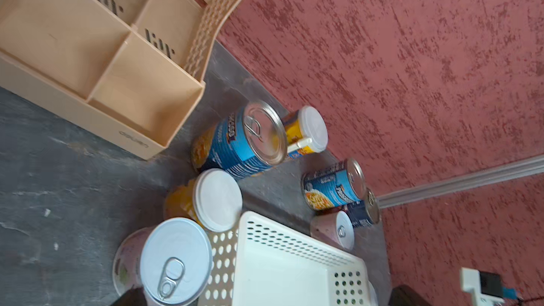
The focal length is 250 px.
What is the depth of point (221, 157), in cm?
32.6
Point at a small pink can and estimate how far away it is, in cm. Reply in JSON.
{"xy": [332, 228], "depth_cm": 51.2}
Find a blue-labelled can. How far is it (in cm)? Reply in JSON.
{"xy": [334, 186], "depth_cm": 51.6}
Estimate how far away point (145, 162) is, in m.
0.309
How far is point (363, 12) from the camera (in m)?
0.459
